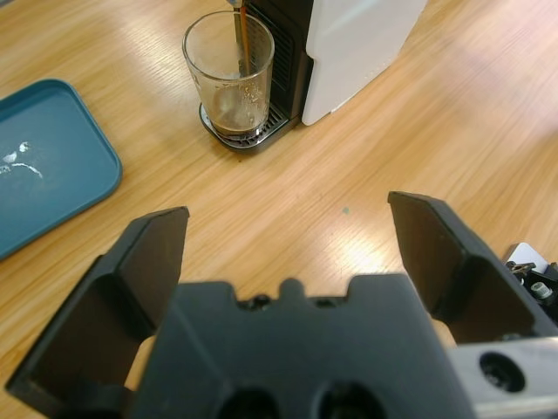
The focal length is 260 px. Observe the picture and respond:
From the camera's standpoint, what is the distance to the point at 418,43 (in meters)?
0.38

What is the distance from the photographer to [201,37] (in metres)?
0.22

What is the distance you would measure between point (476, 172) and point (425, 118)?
0.10 m

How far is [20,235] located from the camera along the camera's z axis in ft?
0.82

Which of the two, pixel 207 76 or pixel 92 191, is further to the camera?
pixel 92 191

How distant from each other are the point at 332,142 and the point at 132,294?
11.43 inches

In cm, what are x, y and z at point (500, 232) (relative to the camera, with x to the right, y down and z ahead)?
(26.0, 0.7, 30.8)

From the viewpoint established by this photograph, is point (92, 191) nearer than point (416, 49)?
Yes

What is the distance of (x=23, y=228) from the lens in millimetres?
253

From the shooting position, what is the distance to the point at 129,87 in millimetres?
308

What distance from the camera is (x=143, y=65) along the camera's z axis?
31.8cm

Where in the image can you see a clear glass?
[230, 74]

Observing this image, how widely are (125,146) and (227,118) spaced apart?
133mm

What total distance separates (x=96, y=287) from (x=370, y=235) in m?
0.27

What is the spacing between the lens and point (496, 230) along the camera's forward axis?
308 mm

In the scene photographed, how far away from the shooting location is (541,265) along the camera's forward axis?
0.955 ft

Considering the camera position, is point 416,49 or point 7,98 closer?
point 7,98

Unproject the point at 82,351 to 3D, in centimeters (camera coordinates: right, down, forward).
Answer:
(-4.9, 3.0, 6.2)
